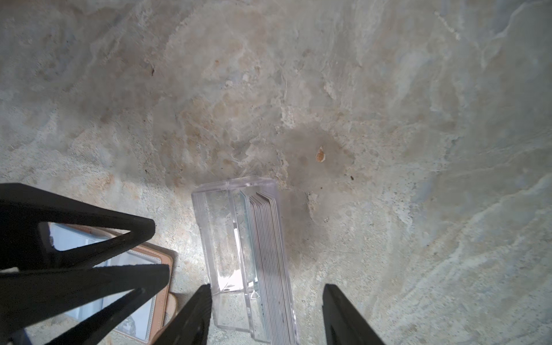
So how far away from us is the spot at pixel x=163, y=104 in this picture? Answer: 0.195 m.
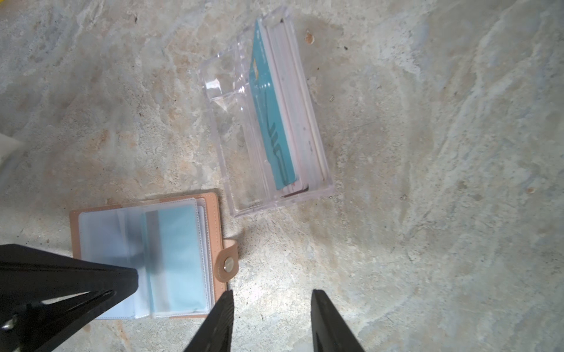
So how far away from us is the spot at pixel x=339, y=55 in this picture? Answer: 0.171 m.
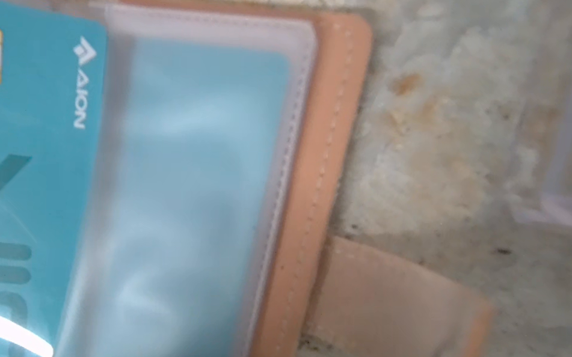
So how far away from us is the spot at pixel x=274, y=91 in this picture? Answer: 0.095 m.
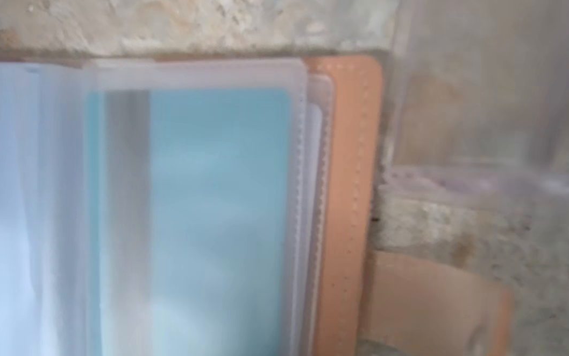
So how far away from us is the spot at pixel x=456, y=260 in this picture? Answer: 0.089 m.
